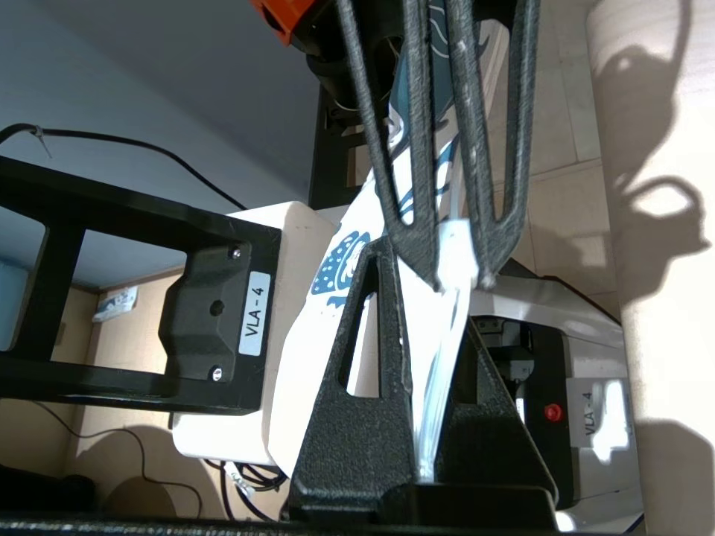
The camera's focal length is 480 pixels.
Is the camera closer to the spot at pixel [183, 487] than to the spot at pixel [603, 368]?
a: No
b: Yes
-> a
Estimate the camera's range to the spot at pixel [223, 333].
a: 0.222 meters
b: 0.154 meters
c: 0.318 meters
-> a
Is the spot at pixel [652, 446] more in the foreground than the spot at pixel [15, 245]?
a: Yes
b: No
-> a
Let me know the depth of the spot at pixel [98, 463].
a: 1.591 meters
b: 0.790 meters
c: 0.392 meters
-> a
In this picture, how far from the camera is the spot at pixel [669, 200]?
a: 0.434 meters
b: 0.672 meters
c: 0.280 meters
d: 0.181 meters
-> c
